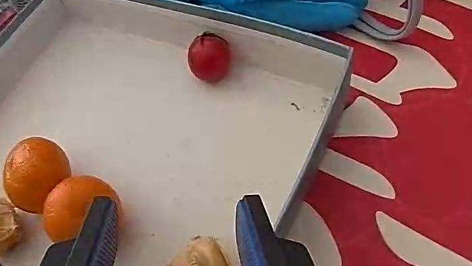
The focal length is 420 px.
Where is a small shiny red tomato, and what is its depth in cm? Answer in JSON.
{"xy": [207, 54], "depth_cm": 21.1}
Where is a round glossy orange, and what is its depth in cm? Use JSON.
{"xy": [35, 164], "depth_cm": 18.3}
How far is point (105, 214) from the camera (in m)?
0.110
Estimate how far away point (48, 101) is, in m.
0.251
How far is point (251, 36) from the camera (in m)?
0.205
